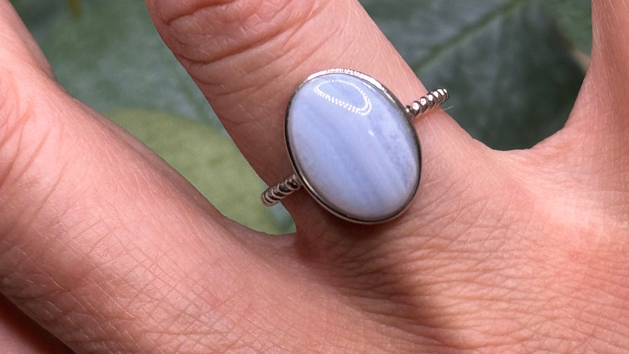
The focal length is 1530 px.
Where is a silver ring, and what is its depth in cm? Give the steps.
Location: (353, 147)
Edge pixels: (319, 73), (387, 218)
Size in the image = √((387 − 319)² + (218 − 73)²) = 160 px
Actual size ≈ 1.4 cm
Distance = focal length × actual size ÷ size in the image = 1530 × 1.4 ÷ 160 = 13.4 cm
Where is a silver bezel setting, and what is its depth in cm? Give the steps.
Location: (301, 173)
Edge pixels: (339, 69), (365, 222)
Size in the image = √((365 − 339)² + (222 − 69)²) = 155 px
Actual size ≈ 1.4 cm
Distance = focal length × actual size ÷ size in the image = 1530 × 1.4 ÷ 155 = 13.8 cm
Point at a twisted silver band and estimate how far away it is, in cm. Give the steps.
Location: (294, 180)
Edge pixels: (262, 201), (446, 92)
Size in the image = √((446 − 262)² + (201 − 92)²) = 214 px
Actual size ≈ 2.0 cm
Distance = focal length × actual size ÷ size in the image = 1530 × 2.0 ÷ 214 = 14.3 cm
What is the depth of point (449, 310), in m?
0.144
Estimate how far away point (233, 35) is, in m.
0.139
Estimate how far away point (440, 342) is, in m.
0.145
